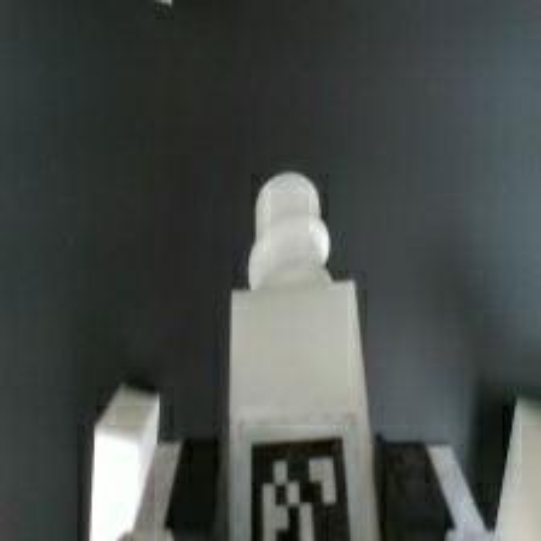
Of the spot at pixel 356,365 and the spot at pixel 92,271, the more remote from the camera is the spot at pixel 92,271.
The estimated depth of the spot at pixel 426,428 from the camera is 200 mm.
The distance separating the spot at pixel 143,334 and the spot at pixel 515,163 is roughly 192 mm.
The depth of the spot at pixel 220,61 is 184 mm.
